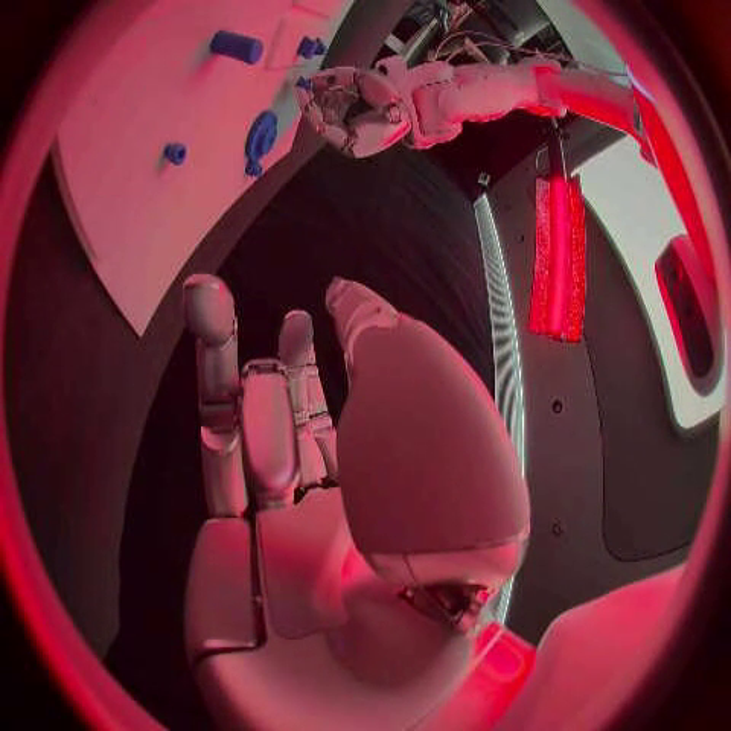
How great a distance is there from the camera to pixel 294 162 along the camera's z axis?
41.5 cm

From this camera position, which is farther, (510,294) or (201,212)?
(510,294)

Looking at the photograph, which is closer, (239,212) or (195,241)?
(195,241)

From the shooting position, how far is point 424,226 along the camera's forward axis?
1.574 meters

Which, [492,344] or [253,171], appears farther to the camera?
[492,344]

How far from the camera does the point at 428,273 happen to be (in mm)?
1464

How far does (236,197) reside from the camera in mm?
240

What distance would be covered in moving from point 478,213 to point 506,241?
0.783 metres

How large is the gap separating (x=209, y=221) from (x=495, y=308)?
96.64 inches

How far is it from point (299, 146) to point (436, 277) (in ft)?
4.465

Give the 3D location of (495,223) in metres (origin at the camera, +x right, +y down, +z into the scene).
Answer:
(1.775, -1.492, 2.081)

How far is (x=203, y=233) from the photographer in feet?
0.666

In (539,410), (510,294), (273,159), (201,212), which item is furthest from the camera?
(510,294)

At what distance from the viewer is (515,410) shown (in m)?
1.483

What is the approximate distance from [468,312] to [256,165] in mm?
1882

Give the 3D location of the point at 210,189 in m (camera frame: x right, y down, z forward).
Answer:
(-0.178, -0.168, 0.170)

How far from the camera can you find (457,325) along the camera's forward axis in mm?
1558

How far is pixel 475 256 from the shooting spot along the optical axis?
2.088 metres

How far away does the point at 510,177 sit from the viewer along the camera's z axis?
1866 millimetres

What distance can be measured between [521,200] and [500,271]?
0.837 m

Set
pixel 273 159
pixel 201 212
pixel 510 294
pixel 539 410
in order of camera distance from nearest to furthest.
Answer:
pixel 201 212 < pixel 273 159 < pixel 539 410 < pixel 510 294

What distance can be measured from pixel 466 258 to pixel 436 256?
642mm

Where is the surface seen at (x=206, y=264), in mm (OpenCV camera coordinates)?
(-251, -133, 263)
